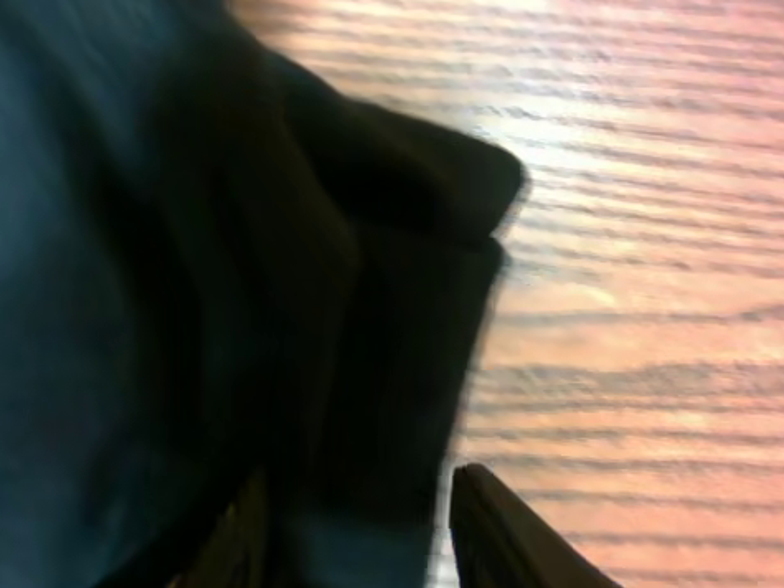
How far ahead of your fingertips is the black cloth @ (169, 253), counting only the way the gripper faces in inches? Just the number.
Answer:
1.6
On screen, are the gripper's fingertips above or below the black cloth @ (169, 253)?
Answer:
below
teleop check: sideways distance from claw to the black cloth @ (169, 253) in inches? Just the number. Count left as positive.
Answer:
+1.7
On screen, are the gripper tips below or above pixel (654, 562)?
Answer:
above
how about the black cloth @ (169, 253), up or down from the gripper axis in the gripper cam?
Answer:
up
